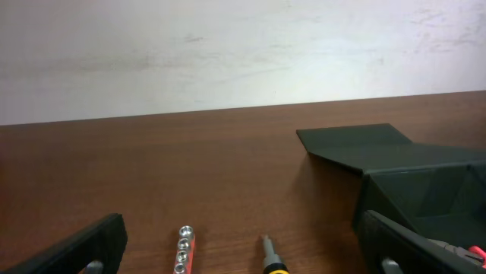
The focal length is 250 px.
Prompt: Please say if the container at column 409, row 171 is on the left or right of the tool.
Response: right

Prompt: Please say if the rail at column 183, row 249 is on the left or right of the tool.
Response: left

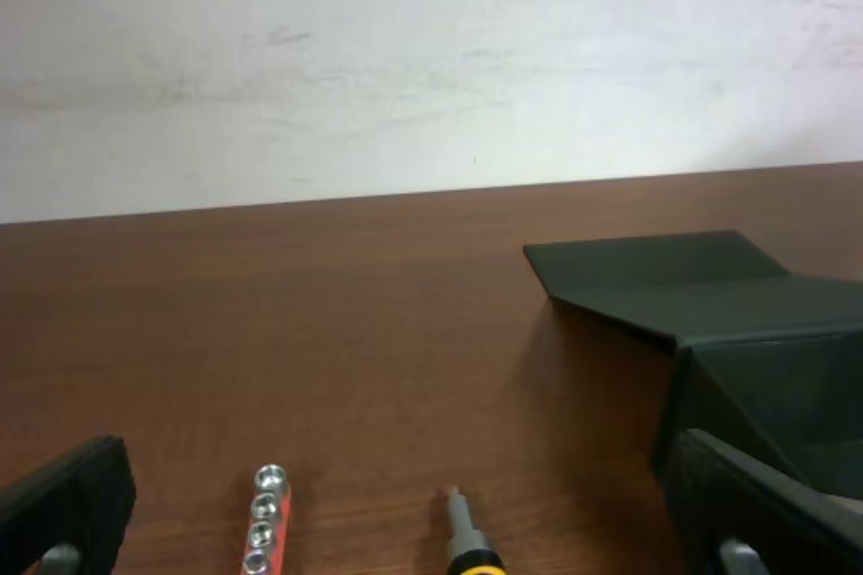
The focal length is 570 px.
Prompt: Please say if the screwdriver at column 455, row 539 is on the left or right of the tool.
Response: right

